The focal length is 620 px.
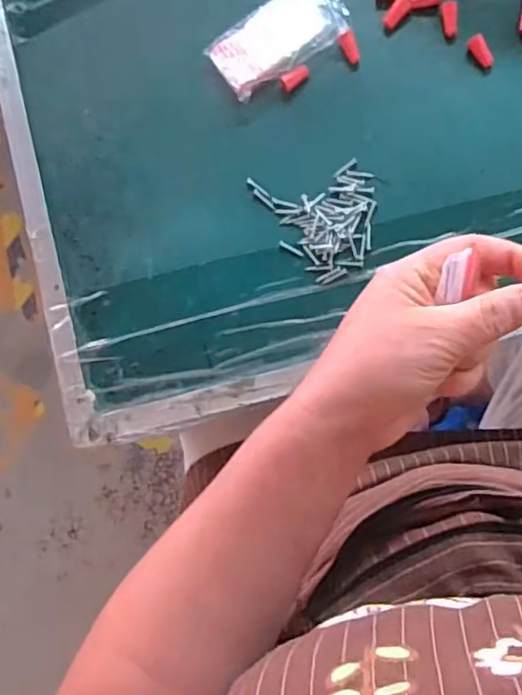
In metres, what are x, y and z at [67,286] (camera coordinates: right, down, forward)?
(-0.156, -0.050, 0.515)

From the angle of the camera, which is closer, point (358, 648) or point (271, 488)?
point (358, 648)

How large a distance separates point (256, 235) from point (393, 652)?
0.327 meters

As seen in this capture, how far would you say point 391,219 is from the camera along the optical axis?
466 mm

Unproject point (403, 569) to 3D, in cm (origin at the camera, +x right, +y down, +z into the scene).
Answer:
(7.7, 12.0, 33.4)

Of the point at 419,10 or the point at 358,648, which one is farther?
the point at 419,10

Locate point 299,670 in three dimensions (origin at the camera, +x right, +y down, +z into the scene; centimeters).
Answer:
(1.4, 12.0, 23.2)

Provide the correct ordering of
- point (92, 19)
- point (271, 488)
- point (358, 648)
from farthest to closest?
point (92, 19) → point (271, 488) → point (358, 648)

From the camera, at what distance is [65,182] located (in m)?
0.523

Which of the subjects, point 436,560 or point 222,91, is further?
point 222,91

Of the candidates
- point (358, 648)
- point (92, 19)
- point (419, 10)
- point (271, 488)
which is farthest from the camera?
point (92, 19)

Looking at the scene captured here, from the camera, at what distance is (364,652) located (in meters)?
0.232

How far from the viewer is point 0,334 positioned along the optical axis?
129.8 cm

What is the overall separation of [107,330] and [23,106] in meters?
0.206

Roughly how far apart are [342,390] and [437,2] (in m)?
0.347

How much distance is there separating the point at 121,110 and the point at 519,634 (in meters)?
0.462

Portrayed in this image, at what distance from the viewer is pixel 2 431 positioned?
133.3 cm

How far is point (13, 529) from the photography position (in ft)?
4.328

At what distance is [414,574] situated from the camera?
0.329m

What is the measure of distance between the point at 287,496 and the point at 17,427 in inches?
44.93

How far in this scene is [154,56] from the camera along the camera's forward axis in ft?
1.655

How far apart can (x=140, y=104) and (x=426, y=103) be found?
22.6 cm

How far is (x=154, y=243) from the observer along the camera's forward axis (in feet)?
1.632
